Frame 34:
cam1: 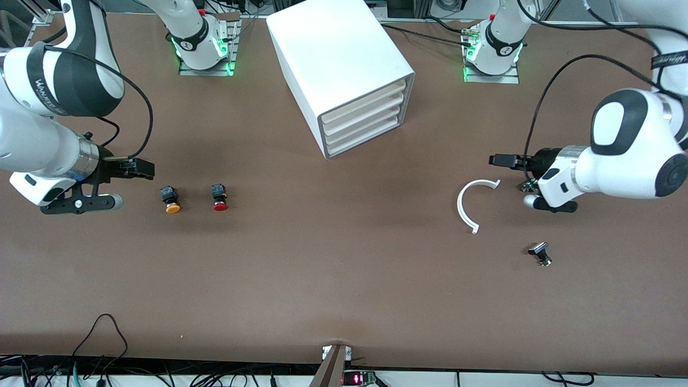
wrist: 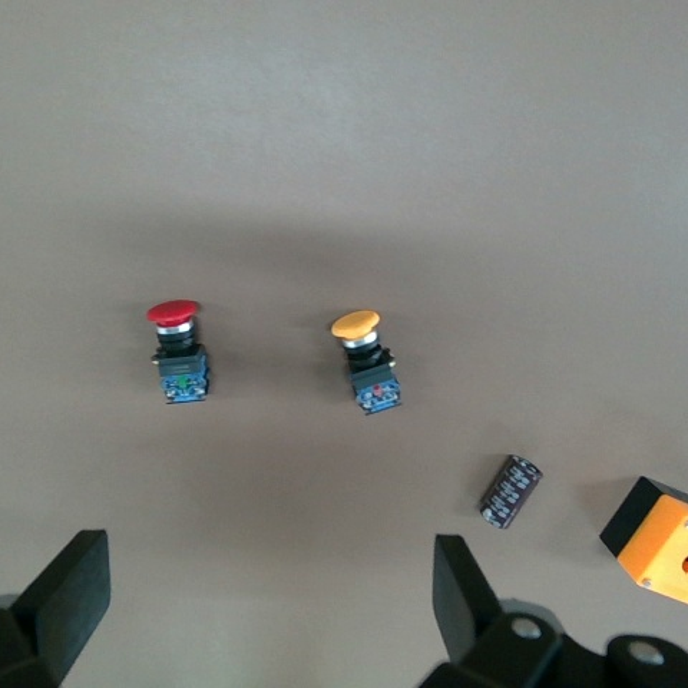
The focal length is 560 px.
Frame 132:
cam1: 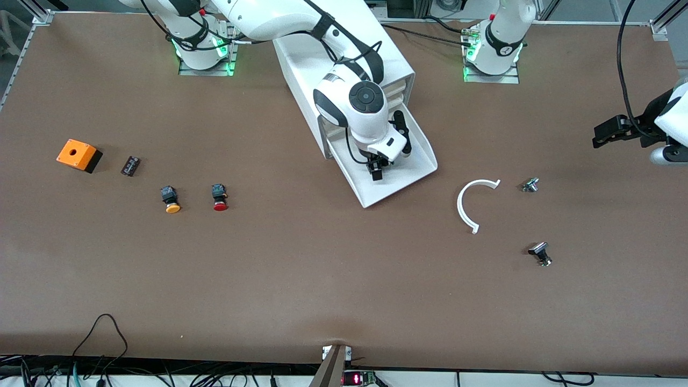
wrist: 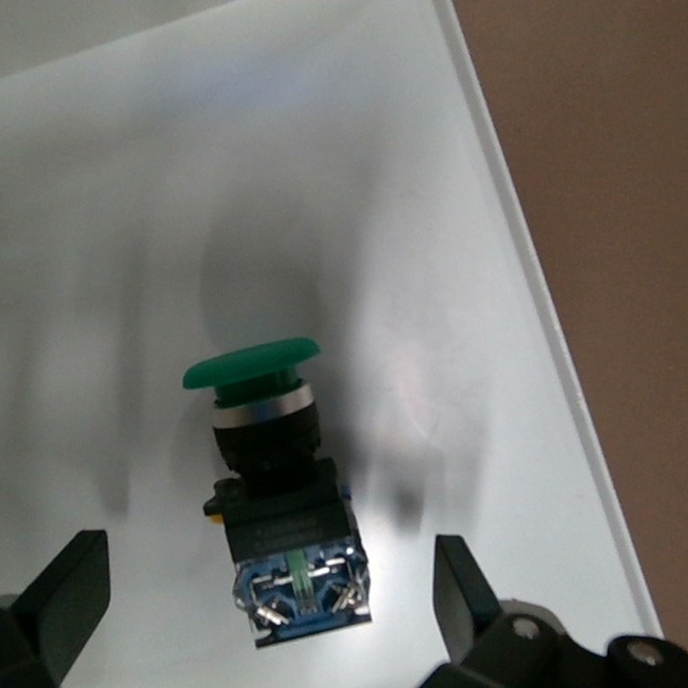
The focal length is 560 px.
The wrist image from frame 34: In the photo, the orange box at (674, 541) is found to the right of the gripper.
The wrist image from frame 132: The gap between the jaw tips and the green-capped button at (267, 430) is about 0.039 m.
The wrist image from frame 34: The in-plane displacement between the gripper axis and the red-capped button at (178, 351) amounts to 0.093 m to the left and 0.023 m up.
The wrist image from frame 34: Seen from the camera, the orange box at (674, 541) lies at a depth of 0.465 m.
